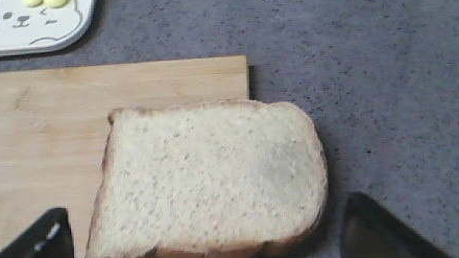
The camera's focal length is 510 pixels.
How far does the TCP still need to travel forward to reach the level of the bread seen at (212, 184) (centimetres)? 17.0cm
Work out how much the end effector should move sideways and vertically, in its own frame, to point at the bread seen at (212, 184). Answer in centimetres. 0.2cm to the right; 8.4cm down
